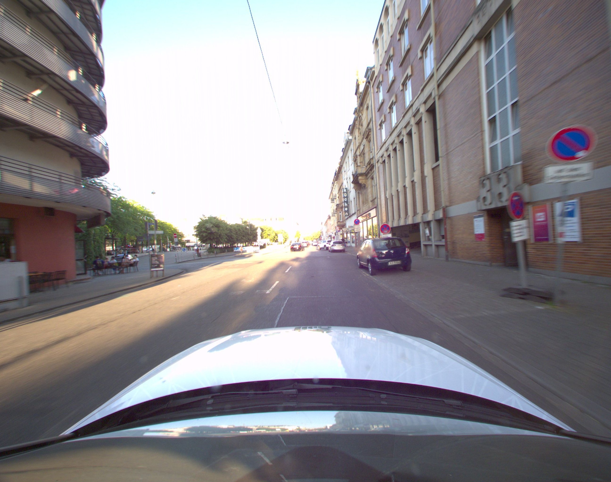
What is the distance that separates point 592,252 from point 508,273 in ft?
6.24

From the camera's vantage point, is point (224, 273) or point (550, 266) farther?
point (224, 273)

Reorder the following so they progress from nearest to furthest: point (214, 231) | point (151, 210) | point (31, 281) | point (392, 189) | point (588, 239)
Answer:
point (588, 239), point (31, 281), point (392, 189), point (214, 231), point (151, 210)

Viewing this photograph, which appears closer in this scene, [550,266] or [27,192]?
[550,266]

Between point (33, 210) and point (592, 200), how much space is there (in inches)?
769

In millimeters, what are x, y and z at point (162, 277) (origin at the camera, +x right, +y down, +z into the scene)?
(-8113, 2064, 12580)

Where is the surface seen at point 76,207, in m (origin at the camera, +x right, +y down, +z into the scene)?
(-11.61, -1.58, 11.37)

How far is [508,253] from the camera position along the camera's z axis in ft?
27.1

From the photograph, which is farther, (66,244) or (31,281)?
(66,244)

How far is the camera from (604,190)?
5016mm

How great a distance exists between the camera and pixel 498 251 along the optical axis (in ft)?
27.6

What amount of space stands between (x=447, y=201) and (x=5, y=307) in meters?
16.3

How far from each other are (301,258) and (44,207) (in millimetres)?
15660

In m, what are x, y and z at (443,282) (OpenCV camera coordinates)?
(4.05, 1.28, 6.90)

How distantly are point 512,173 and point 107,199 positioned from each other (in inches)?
745

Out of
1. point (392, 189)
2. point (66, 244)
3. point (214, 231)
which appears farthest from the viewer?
point (214, 231)

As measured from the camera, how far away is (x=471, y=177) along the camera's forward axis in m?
9.13

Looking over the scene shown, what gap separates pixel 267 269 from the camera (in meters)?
13.3

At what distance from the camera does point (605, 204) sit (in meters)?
4.99

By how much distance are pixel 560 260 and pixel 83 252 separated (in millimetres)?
22579

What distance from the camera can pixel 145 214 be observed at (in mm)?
56702

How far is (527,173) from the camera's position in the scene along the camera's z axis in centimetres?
677

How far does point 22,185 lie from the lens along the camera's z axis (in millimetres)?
8769
